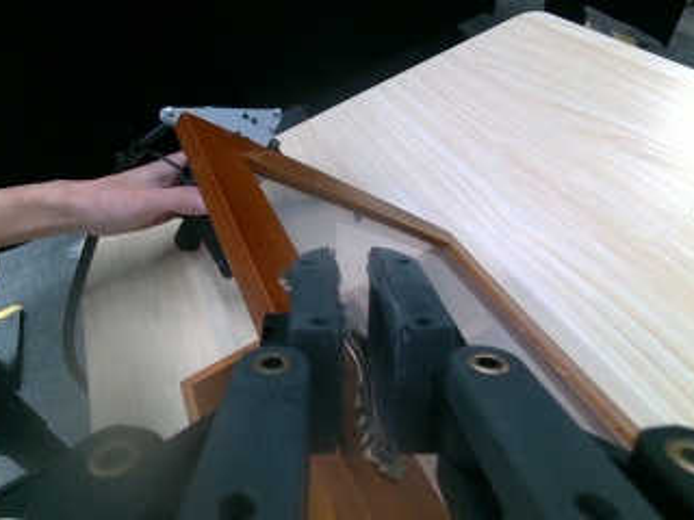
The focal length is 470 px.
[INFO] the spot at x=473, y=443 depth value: 64 mm
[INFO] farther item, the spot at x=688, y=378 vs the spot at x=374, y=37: The spot at x=374, y=37
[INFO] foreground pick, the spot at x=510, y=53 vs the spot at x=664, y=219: The spot at x=664, y=219
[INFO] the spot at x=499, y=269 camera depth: 361 mm
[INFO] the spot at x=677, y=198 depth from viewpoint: 368 mm
